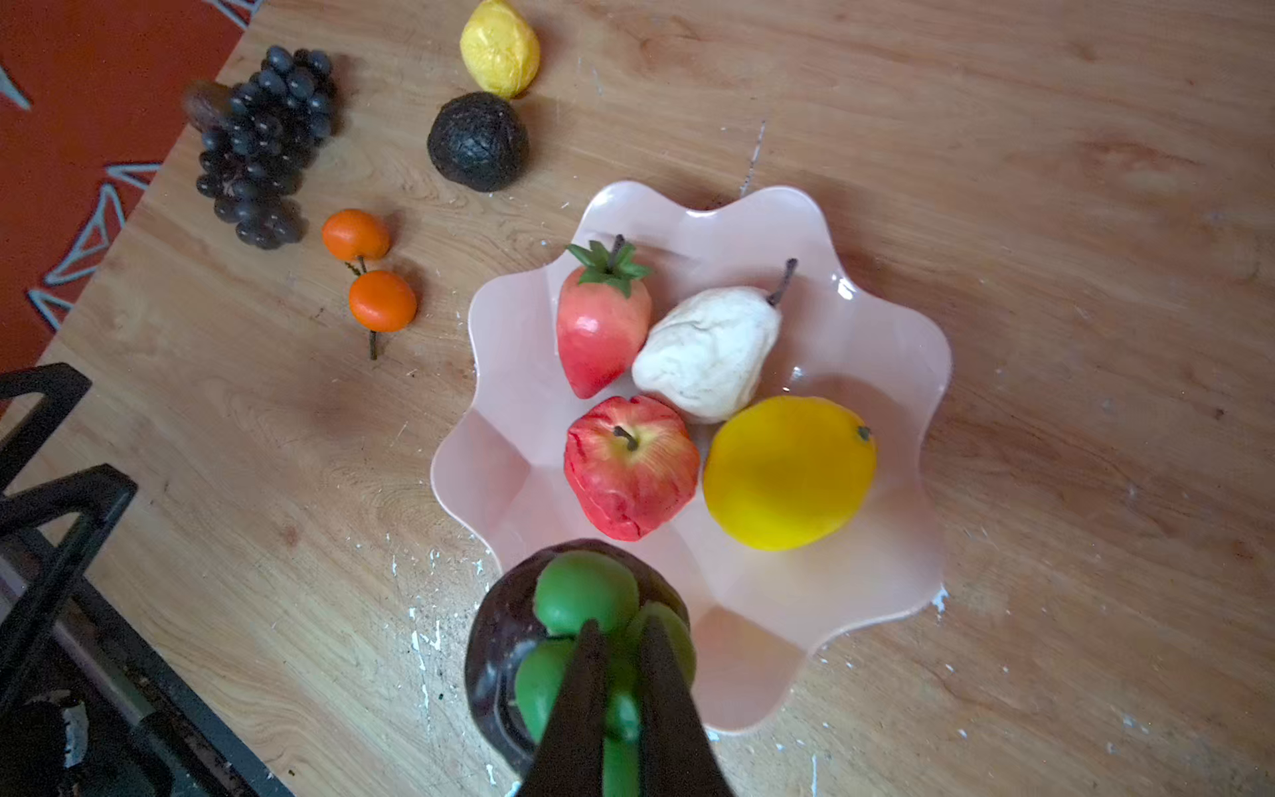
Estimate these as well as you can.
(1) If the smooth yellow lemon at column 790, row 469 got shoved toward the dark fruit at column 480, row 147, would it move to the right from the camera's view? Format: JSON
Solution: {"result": "no"}
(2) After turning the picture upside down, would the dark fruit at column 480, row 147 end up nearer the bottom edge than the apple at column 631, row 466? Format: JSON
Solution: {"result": "yes"}
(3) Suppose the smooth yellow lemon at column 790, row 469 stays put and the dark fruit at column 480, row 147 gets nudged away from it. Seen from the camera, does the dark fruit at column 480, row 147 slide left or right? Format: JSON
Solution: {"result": "left"}
